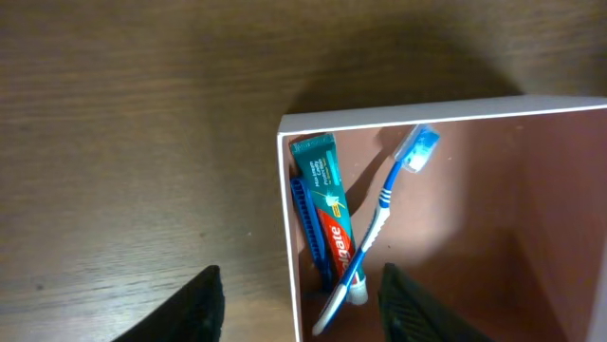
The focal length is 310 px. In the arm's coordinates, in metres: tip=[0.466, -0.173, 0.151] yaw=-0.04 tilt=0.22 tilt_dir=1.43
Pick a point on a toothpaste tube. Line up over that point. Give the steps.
Toothpaste tube: pixel (315, 152)
Spot straight below the gripper: (298, 170)
Error right in the image ≈ 0.012 m
Error up in the image ≈ 0.014 m
Image right, in the arm's axes = (cos(yaw), sin(yaw)) = (cos(-0.04), sin(-0.04)) = (0.999, -0.040)
Image up, in the arm's axes = (-sin(yaw), cos(yaw)) = (0.040, 0.999)
Move = error right × image right + error up × image up = 0.012 × (0.999, -0.040) + 0.014 × (0.040, 0.999) = (0.013, 0.014) m
Goal = tip + move = (0.466, -0.173) + (0.013, 0.014) = (0.479, -0.159) m
Distance to move = √(0.013² + 0.014²) = 0.019 m
Lined up before the move (within 0.02 m)? 0.019 < 0.02, so yes
